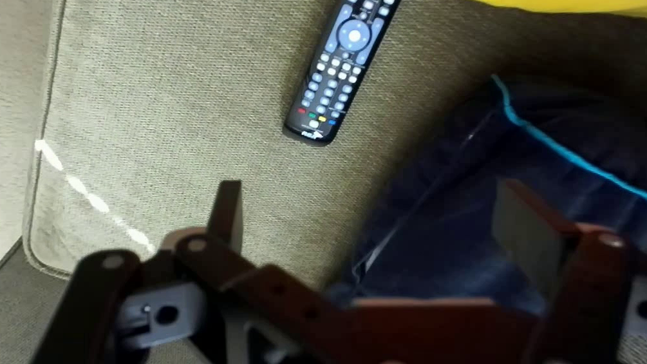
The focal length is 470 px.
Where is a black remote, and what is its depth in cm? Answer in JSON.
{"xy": [348, 46], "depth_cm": 39.1}
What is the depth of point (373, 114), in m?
0.442
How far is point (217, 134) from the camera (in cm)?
46.2
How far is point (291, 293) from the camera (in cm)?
9.0
